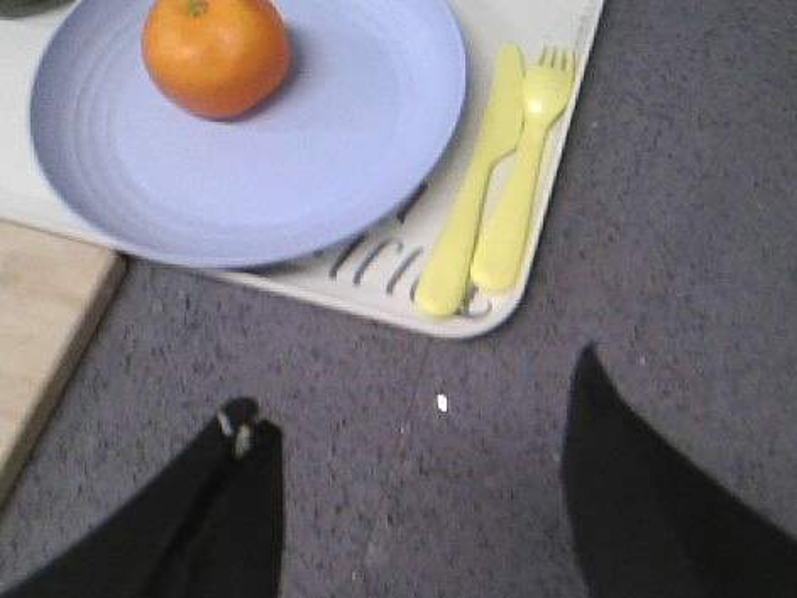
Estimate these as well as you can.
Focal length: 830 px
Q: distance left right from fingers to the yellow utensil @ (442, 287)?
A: 0.015 m right.
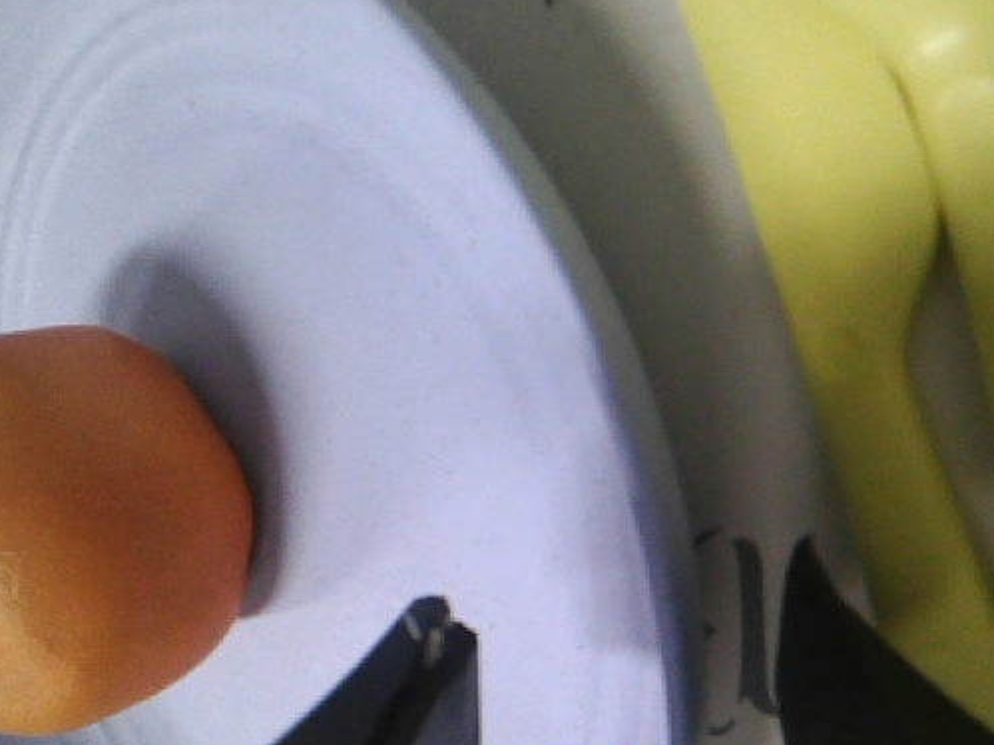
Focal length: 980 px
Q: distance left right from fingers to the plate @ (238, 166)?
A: 0.065 m left.
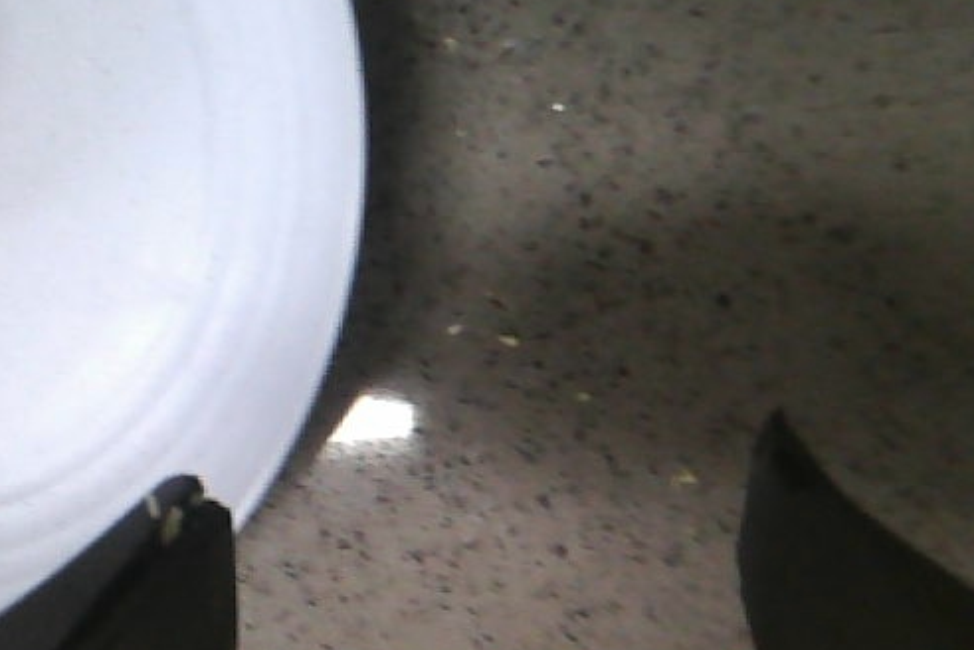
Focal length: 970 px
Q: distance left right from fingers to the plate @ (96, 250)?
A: 0.080 m left.
